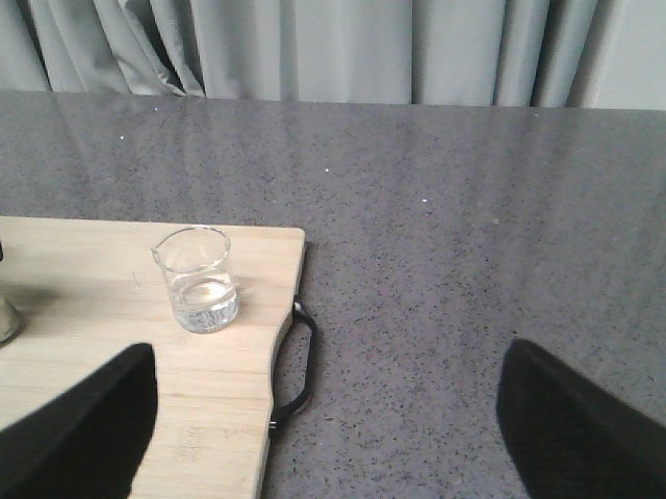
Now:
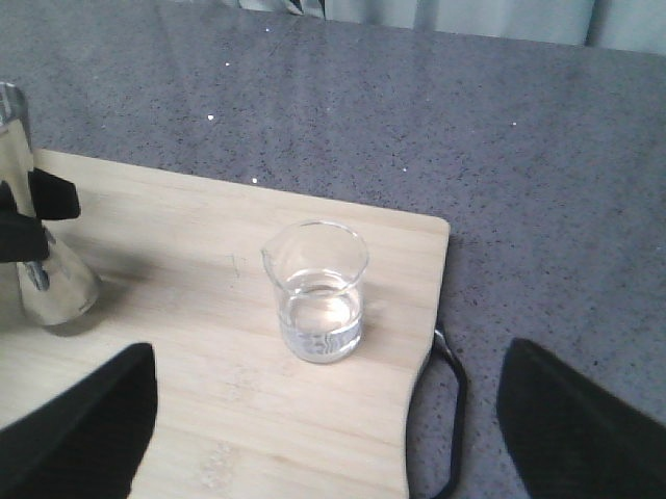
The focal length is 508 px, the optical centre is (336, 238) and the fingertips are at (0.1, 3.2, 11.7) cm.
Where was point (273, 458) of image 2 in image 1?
[172, 395]
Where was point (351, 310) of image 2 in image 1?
[225, 290]
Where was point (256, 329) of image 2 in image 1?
[155, 318]
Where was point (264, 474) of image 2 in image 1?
[166, 405]
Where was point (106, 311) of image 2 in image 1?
[28, 324]
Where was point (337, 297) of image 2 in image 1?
[214, 282]
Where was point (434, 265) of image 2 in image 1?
[292, 259]
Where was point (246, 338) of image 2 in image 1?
[147, 325]
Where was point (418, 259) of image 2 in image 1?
[281, 257]
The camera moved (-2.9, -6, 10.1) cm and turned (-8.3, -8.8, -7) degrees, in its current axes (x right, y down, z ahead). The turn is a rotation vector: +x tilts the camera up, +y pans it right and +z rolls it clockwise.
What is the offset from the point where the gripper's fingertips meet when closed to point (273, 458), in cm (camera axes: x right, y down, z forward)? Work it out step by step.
Match in image 1: (172, 395)
Lens distortion: small
Corrected for the turn = (172, 395) rotated by (8.3, 8.8, 7) degrees = (246, 298)
Disparity in y = 298 - 458 = -160 px
Pixels from centre = 298 - 238 = 60 px
Depth = (focal length × move down - pixels from centre × move ahead) / disparity = (508 × (-6) - 60 × 10.1) / (-160) = (-3048 - 606) / (-160) = -3654 / (-160) = 22.8 cm
Right of the camera = (x - centre x) × depth / focal length = (273 - 336) × 22.8 / 508 = -2.8 cm
Down from the camera = (y - centre y) × depth / focal length = (458 - 238) × 22.8 / 508 = 9.9 cm
Offset = (right, down, depth) - fingertips = (-2.8, 9.9, 22.8) - (0.1, 3.2, 11.7) = (-2.9, 6.7, 11.1) cm
Would closing now pinch that exact spot? no
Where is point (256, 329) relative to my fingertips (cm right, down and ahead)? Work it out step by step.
Match in image 1: (155, 318)
Lens distortion: small
Corrected for the turn = (155, 318) rotated by (8.3, 8.8, 7) degrees = (237, 225)
Disparity in y = 225 - 329 = -104 px
Pixels from centre = 225 - 238 = -13 px
Depth = (focal length × move down - pixels from centre × move ahead) / disparity = (508 × (-6) - (-13) × 10.1) / (-104) = (-3048 - (-131.3)) / (-104) = -2916.7 / (-104) = 28.0 cm
Right of the camera = (x - centre x) × depth / focal length = (256 - 336) × 28.0 / 508 = -4.4 cm
Down from the camera = (y - centre y) × depth / focal length = (329 - 238) × 28.0 / 508 = 5.0 cm
Offset = (right, down, depth) - fingertips = (-4.4, 5.0, 28.0) - (0.1, 3.2, 11.7) = (-4.5, 1.8, 16.3) cm
Would closing now pinch that exact spot? no
